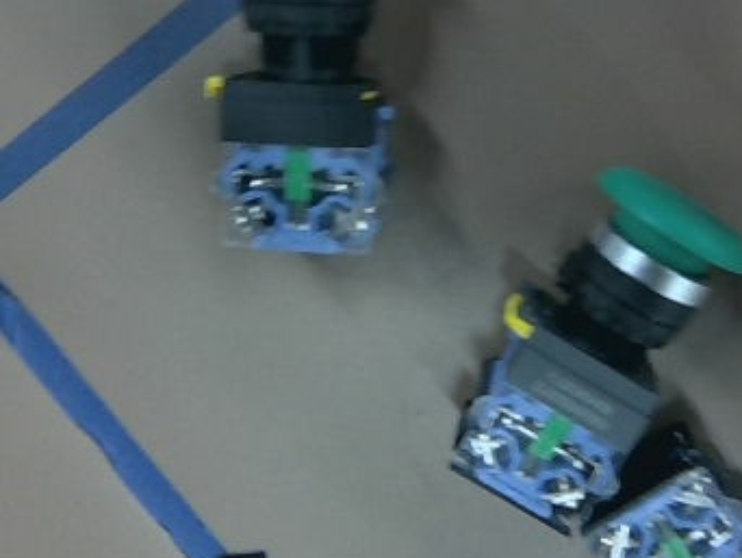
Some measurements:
What is the maximum extent of the green-capped push button seen at column 662, row 222 (cm)? Answer: 3.5
Judging by the image, how wide do you think the green-capped push button seen at column 662, row 222 is (cm)? Answer: 1.4
How far away does the green-capped push button seen at column 662, row 222 sit from the point where this was shot (cm)? Answer: 20.9
